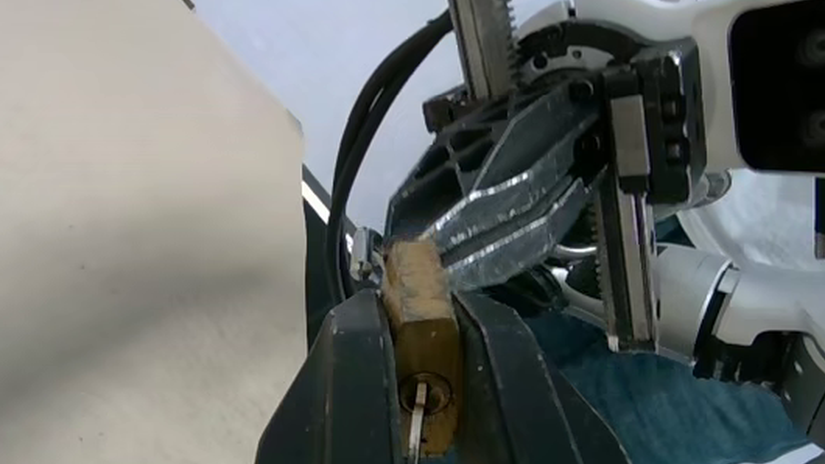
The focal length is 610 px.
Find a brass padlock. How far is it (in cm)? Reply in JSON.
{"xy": [421, 348], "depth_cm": 8.5}
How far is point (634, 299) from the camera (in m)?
0.16
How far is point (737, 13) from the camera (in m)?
0.14
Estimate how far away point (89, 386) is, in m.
0.23
